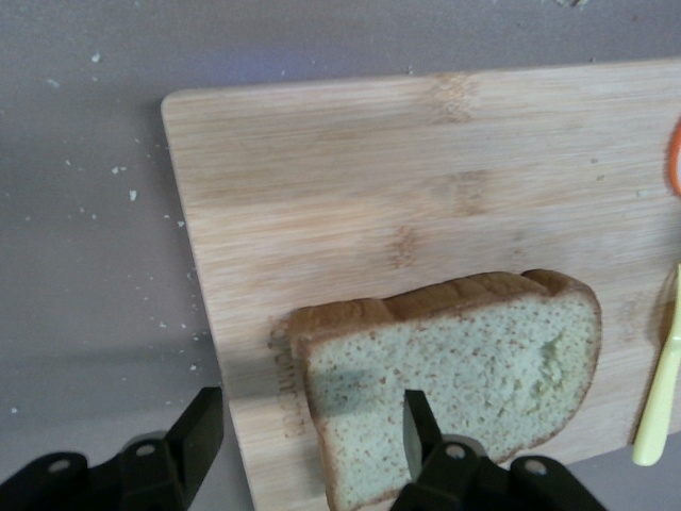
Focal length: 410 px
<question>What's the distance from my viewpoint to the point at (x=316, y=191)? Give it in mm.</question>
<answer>149</answer>
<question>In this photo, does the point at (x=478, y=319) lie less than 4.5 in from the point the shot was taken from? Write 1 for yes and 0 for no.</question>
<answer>0</answer>
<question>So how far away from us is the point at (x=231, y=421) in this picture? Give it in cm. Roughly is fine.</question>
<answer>20</answer>
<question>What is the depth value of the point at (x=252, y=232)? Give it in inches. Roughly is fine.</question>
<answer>6</answer>
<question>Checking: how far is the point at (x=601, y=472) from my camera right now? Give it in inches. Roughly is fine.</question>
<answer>12</answer>
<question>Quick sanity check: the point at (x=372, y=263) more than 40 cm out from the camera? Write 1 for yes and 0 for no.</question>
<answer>0</answer>
